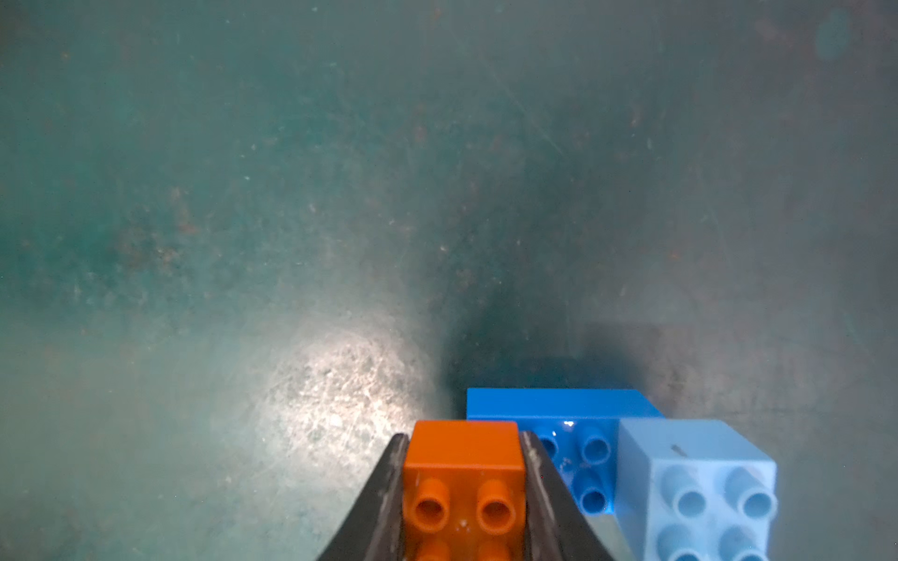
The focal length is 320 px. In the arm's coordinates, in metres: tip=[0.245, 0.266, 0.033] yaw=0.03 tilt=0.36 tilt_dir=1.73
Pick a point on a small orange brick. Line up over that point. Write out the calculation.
Small orange brick: at (464, 466)
Spot straight below the gripper: (453, 456)
Error right in the image ≈ 0.003 m
Error up in the image ≈ 0.012 m, ignoring height (the point only appears below the landing spot because of the viewpoint)
Image right, in the arm's axes = (cos(yaw), sin(yaw)) = (cos(0.03), sin(0.03)) = (1.000, 0.030)
Image up, in the arm's axes = (-sin(yaw), cos(yaw)) = (-0.030, 1.000)
Move = error right * image right + error up * image up = 0.003 * (1.000, 0.030) + 0.012 * (-0.030, 1.000) = (0.003, 0.012) m
Goal = tip + move = (0.245, 0.266) + (0.003, 0.012) = (0.248, 0.278) m
Length of the move = sqrt(0.003^2 + 0.012^2) = 0.012 m
Already lined up (within 0.02 m)? 0.012 < 0.02, so yes
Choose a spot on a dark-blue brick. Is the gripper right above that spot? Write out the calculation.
Dark-blue brick: at (559, 406)
Spot straight below the gripper: (453, 456)
Error right in the image ≈ 0.034 m
Error up in the image ≈ 0.010 m
Image right, in the arm's axes = (cos(yaw), sin(yaw)) = (cos(0.03), sin(0.03)) = (1.000, 0.030)
Image up, in the arm's axes = (-sin(yaw), cos(yaw)) = (-0.030, 1.000)
Move = error right * image right + error up * image up = 0.034 * (1.000, 0.030) + 0.010 * (-0.030, 1.000) = (0.034, 0.011) m
Goal = tip + move = (0.245, 0.266) + (0.034, 0.011) = (0.279, 0.277) m
Length of the move = sqrt(0.034^2 + 0.011^2) = 0.036 m
Lined up (within 0.02 m)? 0.036 >= 0.02, so no
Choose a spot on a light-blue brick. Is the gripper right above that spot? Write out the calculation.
Light-blue brick: at (694, 466)
Spot straight below the gripper: (453, 456)
Error right in the image ≈ 0.062 m
Error up in the image ≈ 0.007 m, ignoring height (the point only appears below the landing spot because of the viewpoint)
Image right, in the arm's axes = (cos(yaw), sin(yaw)) = (cos(0.03), sin(0.03)) = (1.000, 0.030)
Image up, in the arm's axes = (-sin(yaw), cos(yaw)) = (-0.030, 1.000)
Move = error right * image right + error up * image up = 0.062 * (1.000, 0.030) + 0.007 * (-0.030, 1.000) = (0.062, 0.009) m
Goal = tip + move = (0.245, 0.266) + (0.062, 0.009) = (0.307, 0.275) m
Length of the move = sqrt(0.062^2 + 0.009^2) = 0.063 m
Lined up (within 0.02 m)? 0.063 >= 0.02, so no
